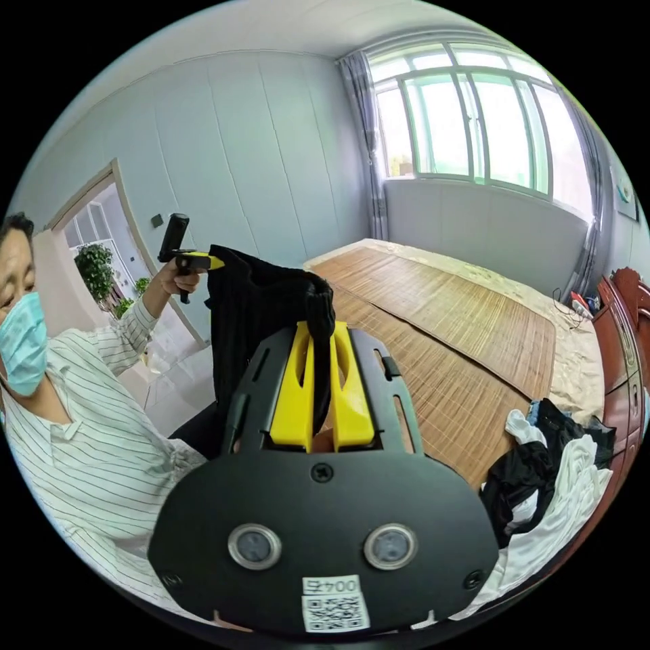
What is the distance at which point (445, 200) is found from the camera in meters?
1.538

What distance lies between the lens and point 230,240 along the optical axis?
1.662 metres

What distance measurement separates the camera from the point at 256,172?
1.433m

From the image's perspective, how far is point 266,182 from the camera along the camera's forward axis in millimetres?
1545

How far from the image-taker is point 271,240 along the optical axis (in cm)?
192.0

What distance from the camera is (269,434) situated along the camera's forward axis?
0.200ft

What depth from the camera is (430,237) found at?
195.0 centimetres

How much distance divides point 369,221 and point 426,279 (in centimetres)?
191.4

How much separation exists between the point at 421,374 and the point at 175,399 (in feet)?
7.224

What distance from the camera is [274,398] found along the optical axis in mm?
72

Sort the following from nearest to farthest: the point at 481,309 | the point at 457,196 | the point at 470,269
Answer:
1. the point at 481,309
2. the point at 470,269
3. the point at 457,196

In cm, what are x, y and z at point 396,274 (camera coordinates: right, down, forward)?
(47.4, -38.9, 120.6)

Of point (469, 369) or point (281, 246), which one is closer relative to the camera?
point (469, 369)

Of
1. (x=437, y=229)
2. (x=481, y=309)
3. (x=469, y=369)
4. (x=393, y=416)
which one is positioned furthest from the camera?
(x=437, y=229)

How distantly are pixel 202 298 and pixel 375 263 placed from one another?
1795mm

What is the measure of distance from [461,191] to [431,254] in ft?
3.099

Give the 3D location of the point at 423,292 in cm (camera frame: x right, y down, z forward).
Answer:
(55.9, -22.5, 99.9)

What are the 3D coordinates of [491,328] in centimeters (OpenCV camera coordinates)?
(78.7, -1.7, 70.2)

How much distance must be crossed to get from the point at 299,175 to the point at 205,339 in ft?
7.267

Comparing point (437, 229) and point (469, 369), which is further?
point (437, 229)

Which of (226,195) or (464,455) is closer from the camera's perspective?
(464,455)

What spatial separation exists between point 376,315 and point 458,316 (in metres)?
0.420

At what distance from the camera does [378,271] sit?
1278 mm
